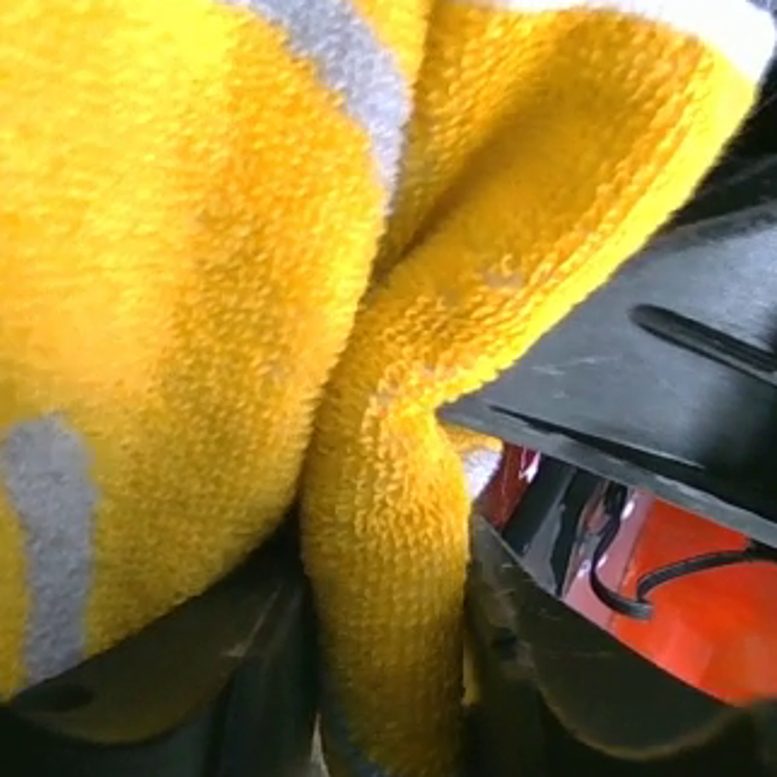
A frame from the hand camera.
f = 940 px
The left/right displacement of the yellow towel at (x=232, y=66) relative to the tool tip is 1.2 cm left.
Relative to the camera, the yellow towel at (x=232, y=66) sits at a depth of 8.6 cm.
